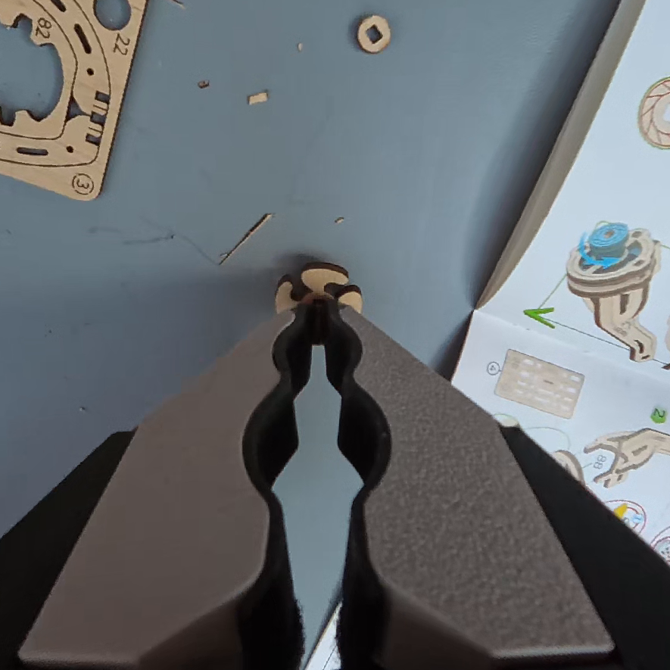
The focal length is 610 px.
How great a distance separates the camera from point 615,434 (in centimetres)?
17.2

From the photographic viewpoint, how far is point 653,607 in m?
0.068

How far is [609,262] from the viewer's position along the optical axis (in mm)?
148

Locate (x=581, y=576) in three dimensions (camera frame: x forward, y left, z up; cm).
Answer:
(7.1, -2.9, -2.9)

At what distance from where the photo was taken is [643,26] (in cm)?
13.5

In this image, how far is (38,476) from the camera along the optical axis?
0.555 ft

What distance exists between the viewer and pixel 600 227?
0.144m

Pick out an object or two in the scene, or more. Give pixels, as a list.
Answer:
- small wooden ring (372, 33)

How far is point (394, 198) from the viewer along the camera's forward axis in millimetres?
154

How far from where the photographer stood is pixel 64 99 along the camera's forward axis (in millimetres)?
138

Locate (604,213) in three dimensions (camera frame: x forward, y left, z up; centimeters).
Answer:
(14.3, -6.2, 2.7)
